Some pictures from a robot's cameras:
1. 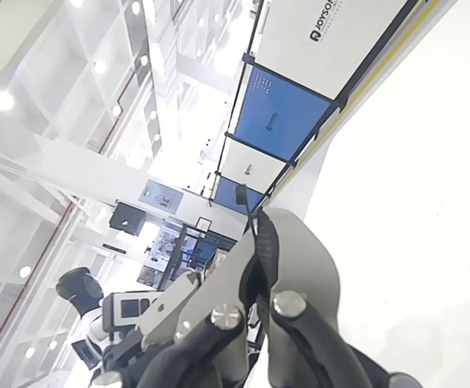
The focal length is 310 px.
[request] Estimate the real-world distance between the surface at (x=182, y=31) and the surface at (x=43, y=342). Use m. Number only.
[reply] 5.94
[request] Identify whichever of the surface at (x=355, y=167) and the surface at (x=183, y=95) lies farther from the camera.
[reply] surface at (x=183, y=95)
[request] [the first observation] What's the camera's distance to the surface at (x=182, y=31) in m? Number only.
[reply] 6.04
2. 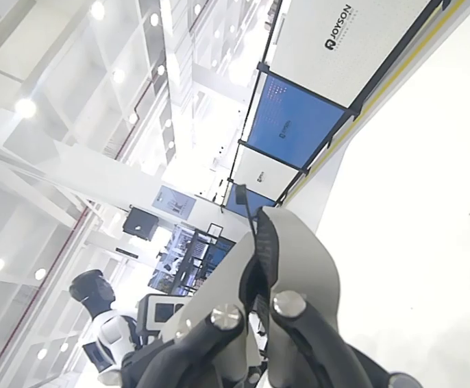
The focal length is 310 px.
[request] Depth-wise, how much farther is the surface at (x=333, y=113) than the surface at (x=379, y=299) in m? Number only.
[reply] 2.12
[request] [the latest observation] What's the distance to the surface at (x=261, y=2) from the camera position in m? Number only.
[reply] 6.17
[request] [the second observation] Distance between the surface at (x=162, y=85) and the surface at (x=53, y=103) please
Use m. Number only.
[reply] 2.22
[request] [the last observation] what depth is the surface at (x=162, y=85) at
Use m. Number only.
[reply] 5.99
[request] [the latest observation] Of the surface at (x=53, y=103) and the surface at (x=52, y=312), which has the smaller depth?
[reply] surface at (x=53, y=103)
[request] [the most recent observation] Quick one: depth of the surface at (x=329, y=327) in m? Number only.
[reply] 0.08
